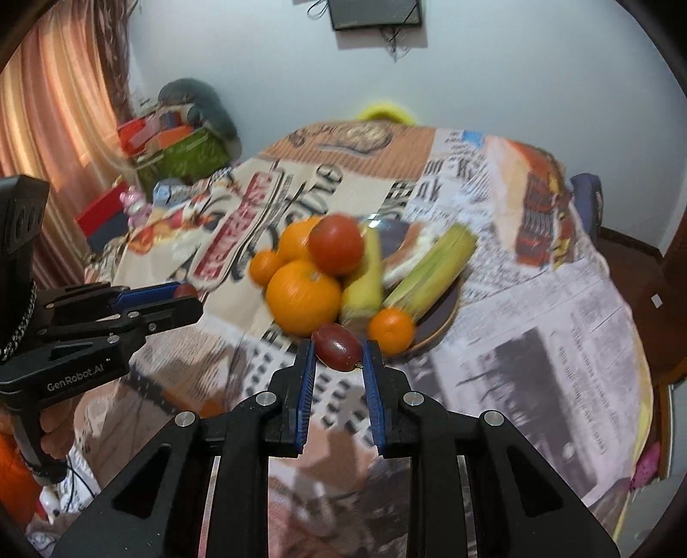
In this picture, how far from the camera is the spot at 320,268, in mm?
216
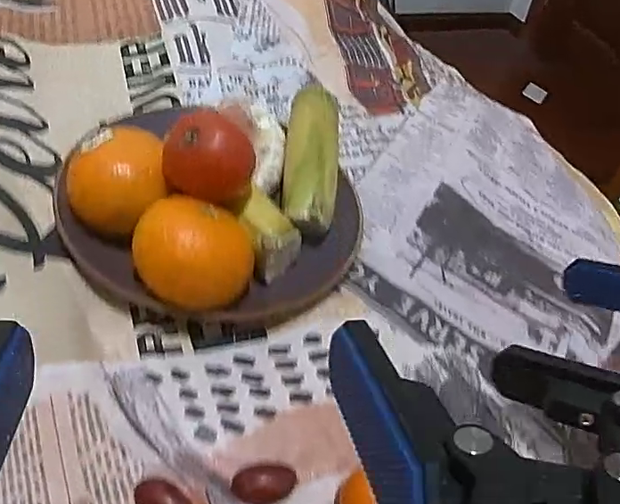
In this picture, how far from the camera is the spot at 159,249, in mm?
257
